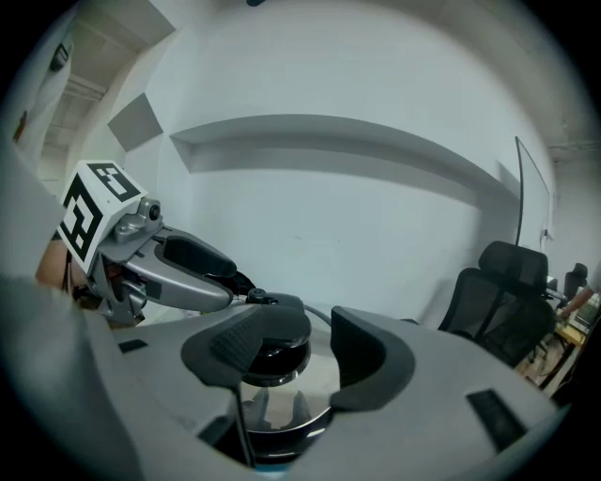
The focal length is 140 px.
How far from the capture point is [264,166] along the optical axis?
22.11 inches

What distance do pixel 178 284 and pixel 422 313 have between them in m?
1.08

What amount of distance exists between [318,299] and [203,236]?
64.8cm

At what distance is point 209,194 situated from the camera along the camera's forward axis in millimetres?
597

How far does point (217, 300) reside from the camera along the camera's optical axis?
10.7 cm

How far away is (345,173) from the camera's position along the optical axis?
21.49 inches

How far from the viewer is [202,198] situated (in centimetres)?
60.2

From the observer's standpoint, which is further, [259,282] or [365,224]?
[259,282]

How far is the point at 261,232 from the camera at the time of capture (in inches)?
24.07

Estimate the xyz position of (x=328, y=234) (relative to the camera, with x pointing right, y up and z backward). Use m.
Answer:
(0.123, 0.016, -0.594)

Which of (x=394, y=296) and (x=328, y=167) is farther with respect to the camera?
(x=394, y=296)

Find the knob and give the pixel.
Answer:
[257, 296]

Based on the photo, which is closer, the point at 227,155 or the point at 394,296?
the point at 227,155

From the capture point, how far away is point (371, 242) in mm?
587

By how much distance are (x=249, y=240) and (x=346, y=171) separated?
0.52 m

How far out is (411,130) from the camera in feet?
1.13

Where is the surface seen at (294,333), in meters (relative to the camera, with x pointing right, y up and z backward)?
(-0.005, -0.097, -0.129)

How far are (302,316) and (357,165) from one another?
0.60m
